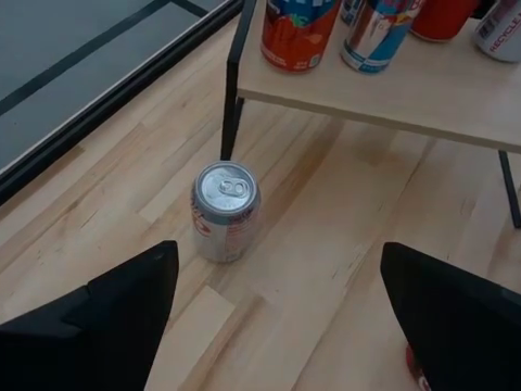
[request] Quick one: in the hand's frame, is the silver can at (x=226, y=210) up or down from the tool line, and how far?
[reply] Down: 58 mm
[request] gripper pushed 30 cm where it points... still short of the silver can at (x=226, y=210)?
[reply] No
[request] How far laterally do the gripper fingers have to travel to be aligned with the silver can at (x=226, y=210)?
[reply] Left: 32 mm
